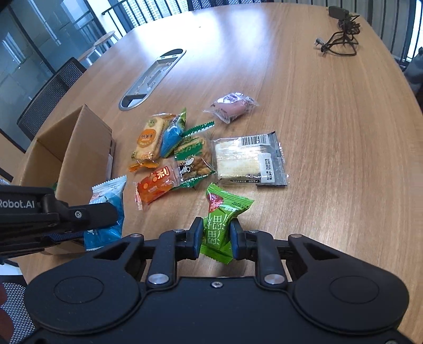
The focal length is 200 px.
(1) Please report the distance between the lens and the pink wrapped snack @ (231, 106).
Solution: ~0.259 m
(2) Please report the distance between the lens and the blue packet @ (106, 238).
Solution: ~0.129 m
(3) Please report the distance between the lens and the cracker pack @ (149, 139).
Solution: ~0.269 m
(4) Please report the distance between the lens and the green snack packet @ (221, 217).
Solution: ~0.137 m
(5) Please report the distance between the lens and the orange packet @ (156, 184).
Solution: ~0.226 m
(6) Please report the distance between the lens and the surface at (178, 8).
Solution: ~1.342 m
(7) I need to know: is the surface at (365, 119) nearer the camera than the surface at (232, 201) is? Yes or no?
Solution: No
